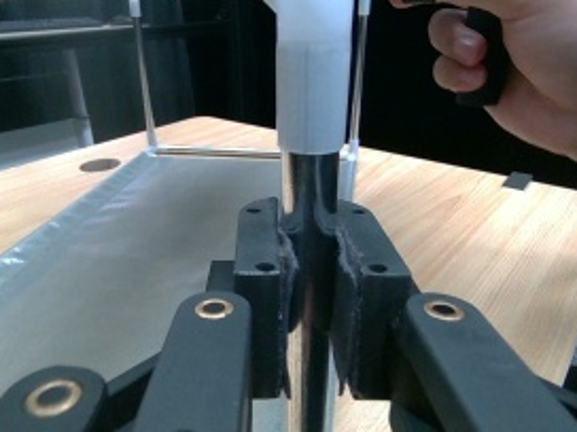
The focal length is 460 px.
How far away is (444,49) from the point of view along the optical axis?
257mm

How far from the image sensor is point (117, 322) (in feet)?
0.955

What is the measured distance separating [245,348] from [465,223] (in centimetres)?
39.1

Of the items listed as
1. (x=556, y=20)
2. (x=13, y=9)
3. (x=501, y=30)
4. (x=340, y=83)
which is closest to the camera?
(x=340, y=83)

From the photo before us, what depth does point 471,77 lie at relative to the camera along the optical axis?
0.247 meters

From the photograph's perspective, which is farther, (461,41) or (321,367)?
(461,41)

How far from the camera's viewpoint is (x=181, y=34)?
142.2cm

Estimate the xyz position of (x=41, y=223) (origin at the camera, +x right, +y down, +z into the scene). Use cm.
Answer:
(-23.4, 0.7, 42.0)

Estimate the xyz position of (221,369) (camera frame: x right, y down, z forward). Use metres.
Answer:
(-0.009, 0.020, 0.059)

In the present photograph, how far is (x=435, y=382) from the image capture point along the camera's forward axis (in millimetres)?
62

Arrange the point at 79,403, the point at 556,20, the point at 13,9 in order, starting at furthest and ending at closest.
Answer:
the point at 13,9
the point at 556,20
the point at 79,403

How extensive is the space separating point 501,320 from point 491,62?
158mm

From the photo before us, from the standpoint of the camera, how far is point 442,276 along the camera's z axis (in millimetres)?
343

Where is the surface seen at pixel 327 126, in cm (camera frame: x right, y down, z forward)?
(0.7, -1.6, 8.4)

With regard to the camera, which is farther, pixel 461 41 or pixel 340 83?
pixel 461 41

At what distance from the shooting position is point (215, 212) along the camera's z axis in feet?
1.446

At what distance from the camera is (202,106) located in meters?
1.572

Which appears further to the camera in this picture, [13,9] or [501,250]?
[13,9]

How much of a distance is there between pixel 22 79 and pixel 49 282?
68.46 inches

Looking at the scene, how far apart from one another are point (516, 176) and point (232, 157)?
12.96 inches

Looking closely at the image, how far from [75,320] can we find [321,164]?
26.3 cm

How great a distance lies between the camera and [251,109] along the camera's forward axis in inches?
63.41
